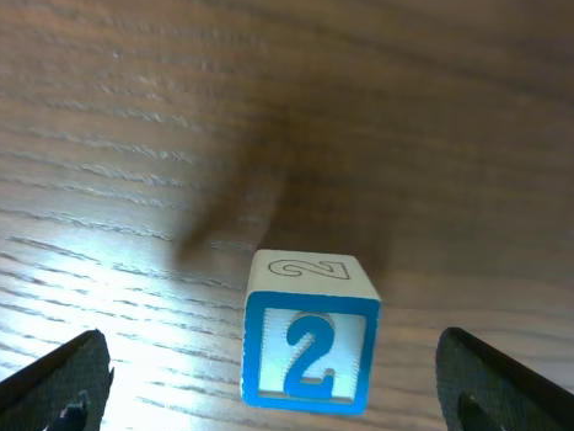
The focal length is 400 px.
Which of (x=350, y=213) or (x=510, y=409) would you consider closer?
(x=510, y=409)

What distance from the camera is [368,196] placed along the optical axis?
0.377 feet

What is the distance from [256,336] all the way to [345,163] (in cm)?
5.3

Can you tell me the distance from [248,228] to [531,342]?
0.311 feet

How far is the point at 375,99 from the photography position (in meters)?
0.109

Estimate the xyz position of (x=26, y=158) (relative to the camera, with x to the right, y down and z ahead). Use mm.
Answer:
(-76, -17, 112)

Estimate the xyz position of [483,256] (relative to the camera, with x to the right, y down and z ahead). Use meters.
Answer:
(0.058, 0.012, 0.120)

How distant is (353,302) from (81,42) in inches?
3.88

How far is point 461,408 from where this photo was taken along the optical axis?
3.23 inches

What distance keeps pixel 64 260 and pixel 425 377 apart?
0.389 feet

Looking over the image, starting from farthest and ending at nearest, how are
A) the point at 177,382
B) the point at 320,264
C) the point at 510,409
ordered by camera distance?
the point at 177,382, the point at 320,264, the point at 510,409

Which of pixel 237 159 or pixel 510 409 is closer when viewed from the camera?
pixel 510 409

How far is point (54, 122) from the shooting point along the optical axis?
11.0cm

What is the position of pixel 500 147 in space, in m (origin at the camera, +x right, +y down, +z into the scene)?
(0.059, -0.019, 0.113)

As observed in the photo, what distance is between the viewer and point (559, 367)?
0.422ft

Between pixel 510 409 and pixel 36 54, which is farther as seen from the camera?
pixel 36 54

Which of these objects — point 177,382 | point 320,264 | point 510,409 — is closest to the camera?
point 510,409

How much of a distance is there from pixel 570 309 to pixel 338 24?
109 mm

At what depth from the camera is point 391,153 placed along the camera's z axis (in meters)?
0.112

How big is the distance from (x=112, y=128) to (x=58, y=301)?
57 millimetres

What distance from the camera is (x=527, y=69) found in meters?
0.109

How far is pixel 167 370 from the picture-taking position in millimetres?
126

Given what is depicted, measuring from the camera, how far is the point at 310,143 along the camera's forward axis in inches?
4.37
